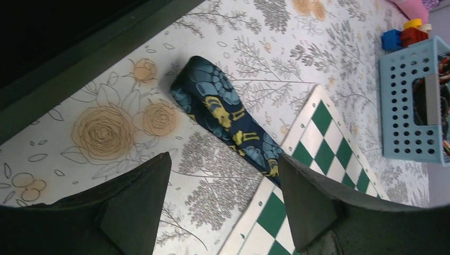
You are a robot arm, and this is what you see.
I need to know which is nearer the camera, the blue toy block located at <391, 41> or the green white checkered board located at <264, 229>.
the green white checkered board

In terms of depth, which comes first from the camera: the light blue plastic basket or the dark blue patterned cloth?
the dark blue patterned cloth

